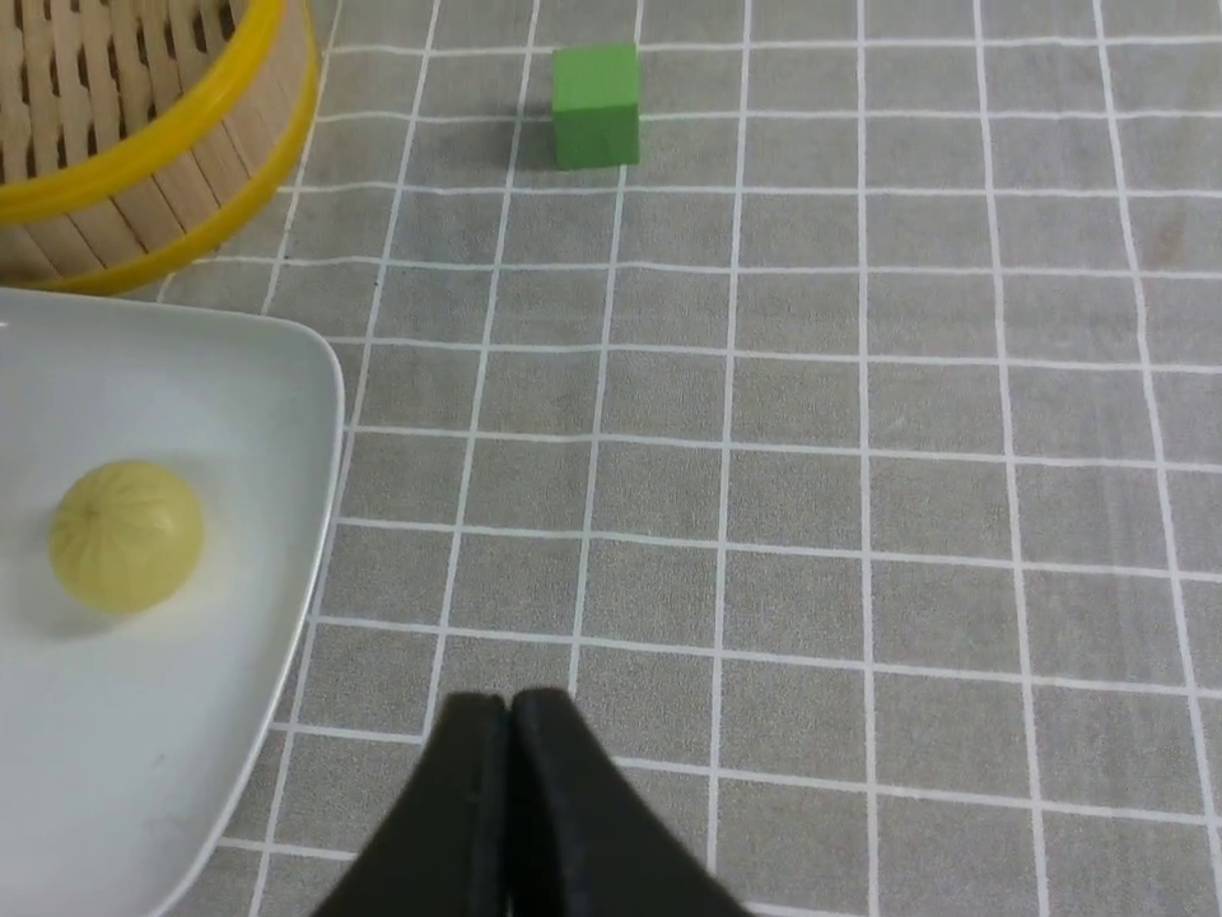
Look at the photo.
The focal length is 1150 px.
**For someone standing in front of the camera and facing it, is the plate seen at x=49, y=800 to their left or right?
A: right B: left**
A

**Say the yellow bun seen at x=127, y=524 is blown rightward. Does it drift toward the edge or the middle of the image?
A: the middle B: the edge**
A

